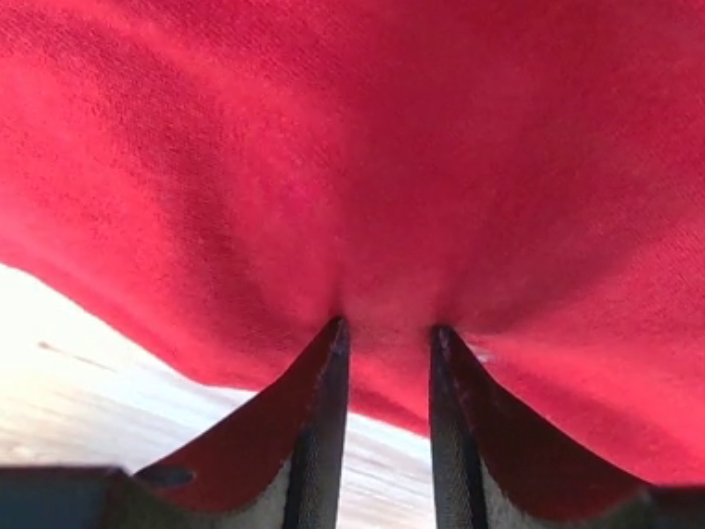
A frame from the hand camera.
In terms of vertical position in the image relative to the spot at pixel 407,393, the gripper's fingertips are further up.
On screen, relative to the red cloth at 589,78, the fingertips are lower.
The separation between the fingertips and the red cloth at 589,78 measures 7.4 cm.
